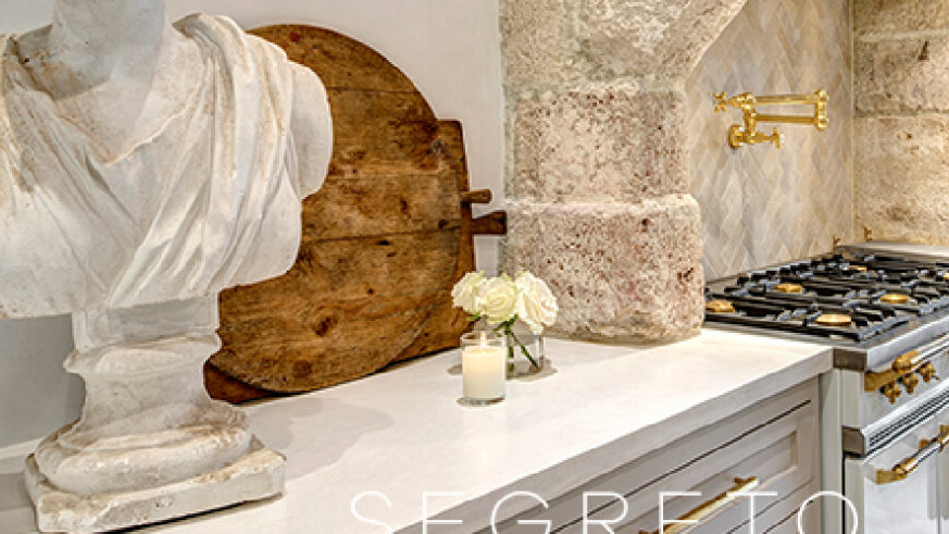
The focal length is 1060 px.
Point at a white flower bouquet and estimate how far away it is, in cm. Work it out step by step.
Position in the image: (507, 303)
Edges: (456, 285), (552, 321)
Apparent span = √((552 − 456)² + (321 − 285)²) = 103 px
Real span ≈ 15.4 cm
Distance = focal length × real span / apparent span = 1060 × 15.4 / 103 = 158.5 cm
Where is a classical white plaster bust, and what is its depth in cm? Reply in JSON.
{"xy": [107, 139], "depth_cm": 118.6}
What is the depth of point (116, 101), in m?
1.199
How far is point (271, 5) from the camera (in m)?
1.613
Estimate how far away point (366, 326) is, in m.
1.667
